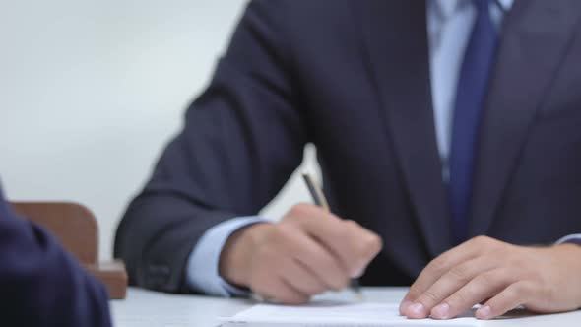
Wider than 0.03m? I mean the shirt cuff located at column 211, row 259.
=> Yep.
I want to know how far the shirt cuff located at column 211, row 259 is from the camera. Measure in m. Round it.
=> About 1.2m from the camera.
